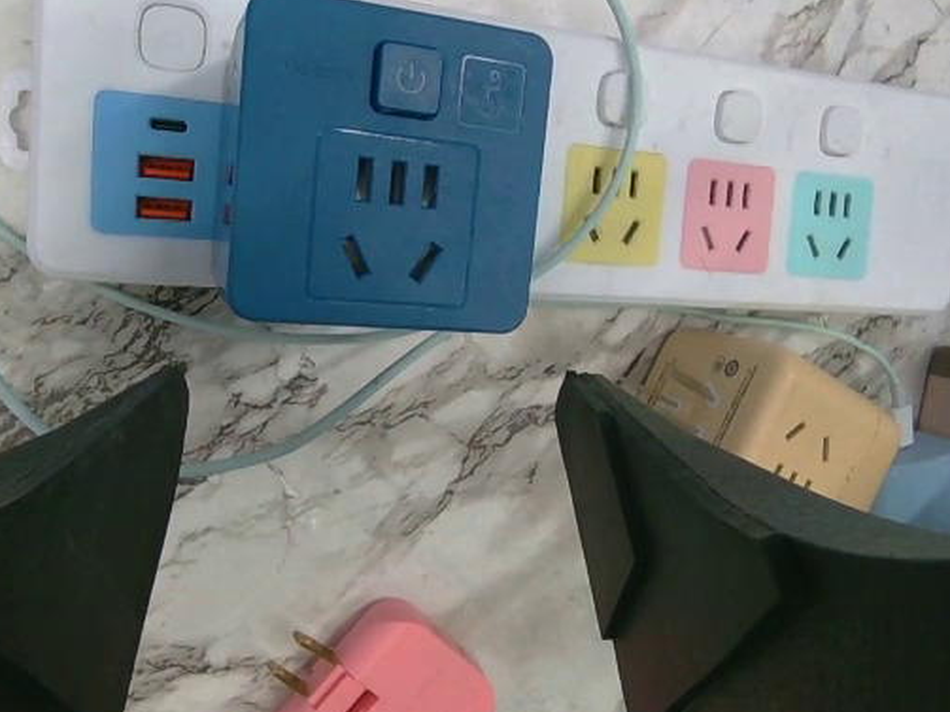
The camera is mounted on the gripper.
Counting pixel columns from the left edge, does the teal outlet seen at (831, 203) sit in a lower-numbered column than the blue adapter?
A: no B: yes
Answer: A
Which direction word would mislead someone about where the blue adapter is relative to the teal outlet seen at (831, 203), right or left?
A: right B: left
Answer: A
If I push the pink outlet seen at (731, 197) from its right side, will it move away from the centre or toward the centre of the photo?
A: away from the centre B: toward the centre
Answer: B
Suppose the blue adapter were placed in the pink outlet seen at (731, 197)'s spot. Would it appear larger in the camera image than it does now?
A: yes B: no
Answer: B
